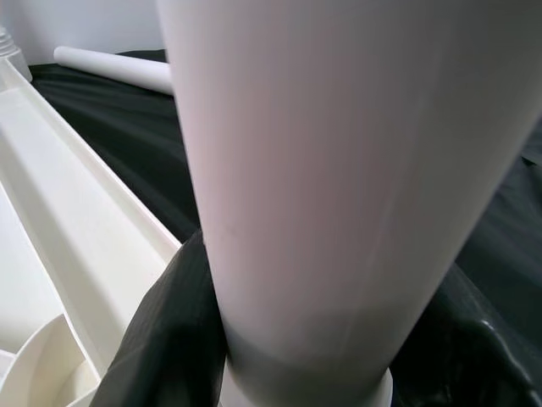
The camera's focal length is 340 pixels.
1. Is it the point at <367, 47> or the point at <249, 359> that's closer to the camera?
the point at <367, 47>
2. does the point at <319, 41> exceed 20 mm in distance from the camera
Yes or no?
yes
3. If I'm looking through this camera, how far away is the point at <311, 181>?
45 mm
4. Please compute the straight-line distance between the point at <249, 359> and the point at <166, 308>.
18 mm
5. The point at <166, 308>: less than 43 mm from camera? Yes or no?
no
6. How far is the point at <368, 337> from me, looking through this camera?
54 mm
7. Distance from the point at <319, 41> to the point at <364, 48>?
5 mm
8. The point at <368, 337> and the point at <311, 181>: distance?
28 mm
